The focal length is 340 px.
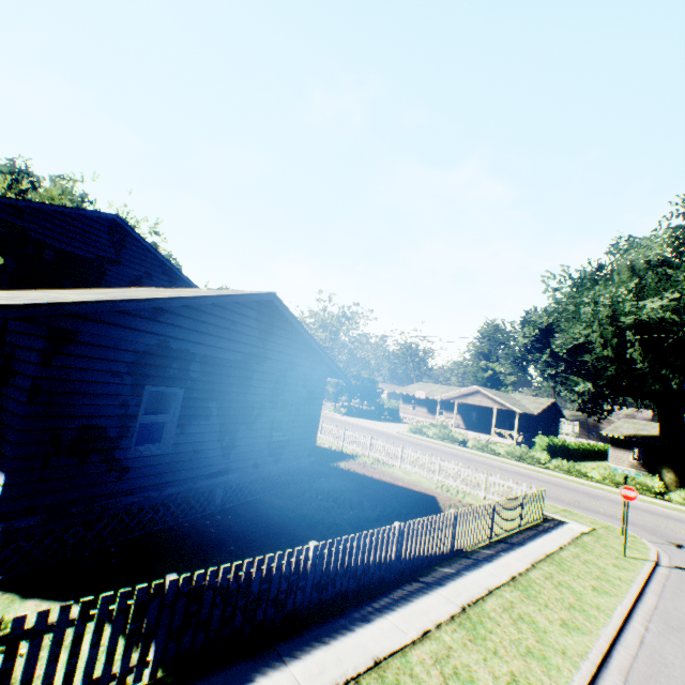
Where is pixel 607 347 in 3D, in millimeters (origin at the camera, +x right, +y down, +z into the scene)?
(20254, 368, 26188)

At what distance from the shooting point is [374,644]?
5.70 m

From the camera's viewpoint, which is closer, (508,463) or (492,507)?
(492,507)

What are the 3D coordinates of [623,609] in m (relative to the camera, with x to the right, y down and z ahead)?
(6.68, 6.35, 8.14)

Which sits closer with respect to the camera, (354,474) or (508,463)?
(354,474)

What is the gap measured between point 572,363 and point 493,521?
23.7 meters

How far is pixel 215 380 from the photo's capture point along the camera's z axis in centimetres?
957

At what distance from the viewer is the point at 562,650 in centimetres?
634

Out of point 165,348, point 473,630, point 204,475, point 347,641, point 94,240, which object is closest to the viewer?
point 347,641

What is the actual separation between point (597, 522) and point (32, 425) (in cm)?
2011

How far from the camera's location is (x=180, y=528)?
8711 mm

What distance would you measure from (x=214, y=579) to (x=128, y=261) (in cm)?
1642

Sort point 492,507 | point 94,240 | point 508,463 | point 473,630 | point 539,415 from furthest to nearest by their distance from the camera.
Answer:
1. point 539,415
2. point 508,463
3. point 94,240
4. point 492,507
5. point 473,630

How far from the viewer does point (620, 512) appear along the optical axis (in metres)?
18.2

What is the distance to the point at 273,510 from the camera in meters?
10.9

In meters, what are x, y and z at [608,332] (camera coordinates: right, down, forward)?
(19.69, -0.75, 25.36)

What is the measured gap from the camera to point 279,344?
11922mm

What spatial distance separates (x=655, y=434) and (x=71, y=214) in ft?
181

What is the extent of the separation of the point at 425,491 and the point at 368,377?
36.7 metres

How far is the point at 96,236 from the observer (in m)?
15.5

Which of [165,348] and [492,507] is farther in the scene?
[492,507]

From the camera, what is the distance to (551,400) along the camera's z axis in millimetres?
44625

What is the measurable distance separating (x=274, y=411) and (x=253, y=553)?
185 inches
